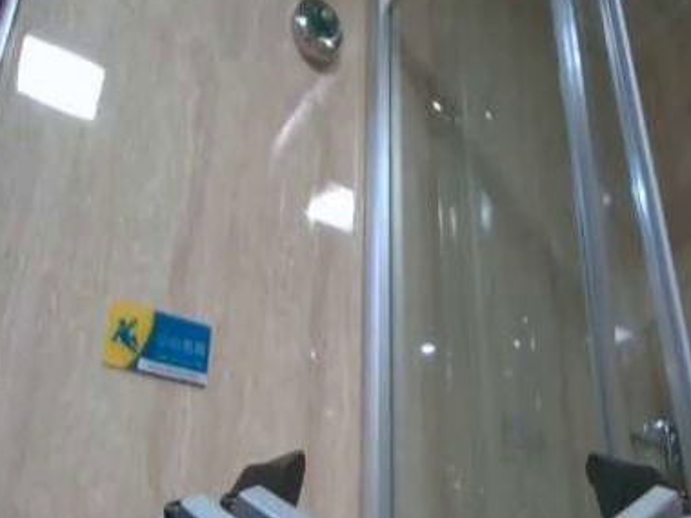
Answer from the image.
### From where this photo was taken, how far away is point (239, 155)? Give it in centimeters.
91.1

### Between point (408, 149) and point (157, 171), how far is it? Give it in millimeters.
413

